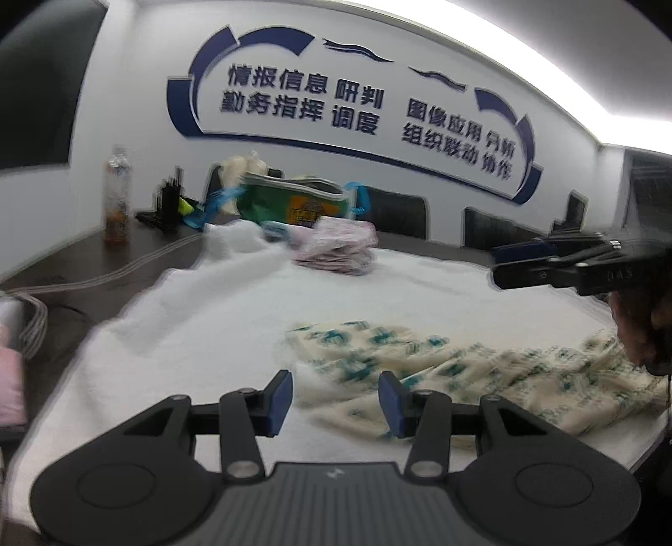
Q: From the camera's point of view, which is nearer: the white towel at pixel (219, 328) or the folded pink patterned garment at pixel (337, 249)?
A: the white towel
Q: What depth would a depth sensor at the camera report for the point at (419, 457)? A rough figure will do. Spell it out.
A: six centimetres
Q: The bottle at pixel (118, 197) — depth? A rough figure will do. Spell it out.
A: forty-nine centimetres
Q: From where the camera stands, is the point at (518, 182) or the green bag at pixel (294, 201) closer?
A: the green bag at pixel (294, 201)
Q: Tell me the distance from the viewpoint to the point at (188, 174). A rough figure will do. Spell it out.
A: two hundred twenty-six centimetres
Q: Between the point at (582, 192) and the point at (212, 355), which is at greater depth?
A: the point at (582, 192)
